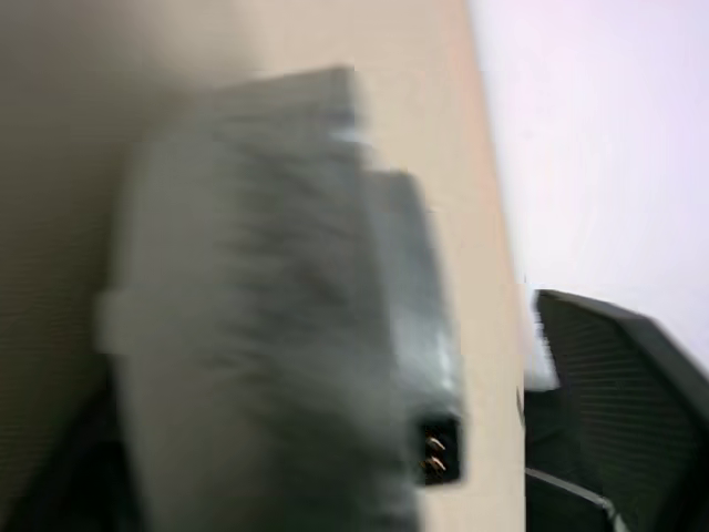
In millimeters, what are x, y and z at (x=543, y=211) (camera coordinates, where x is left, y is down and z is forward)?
(-231, -70, 534)

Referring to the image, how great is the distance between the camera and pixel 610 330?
0.074 metres

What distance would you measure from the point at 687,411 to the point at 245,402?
0.063m

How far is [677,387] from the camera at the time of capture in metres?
0.061

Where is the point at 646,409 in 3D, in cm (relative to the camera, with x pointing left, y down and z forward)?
(-4.5, 2.2, 6.6)

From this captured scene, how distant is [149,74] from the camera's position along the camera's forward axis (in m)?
0.090

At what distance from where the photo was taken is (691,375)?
0.206ft

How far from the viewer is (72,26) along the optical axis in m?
0.078

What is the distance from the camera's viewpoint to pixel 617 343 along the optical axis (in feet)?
0.235

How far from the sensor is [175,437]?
66 mm

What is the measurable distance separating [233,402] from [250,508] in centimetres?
1.6

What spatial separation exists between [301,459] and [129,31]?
0.089 m

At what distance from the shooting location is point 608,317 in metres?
0.075

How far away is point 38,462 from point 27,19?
0.073 m

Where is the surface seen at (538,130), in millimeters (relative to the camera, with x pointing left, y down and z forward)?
(-201, -150, 474)

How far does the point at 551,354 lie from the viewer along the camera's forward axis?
0.096m
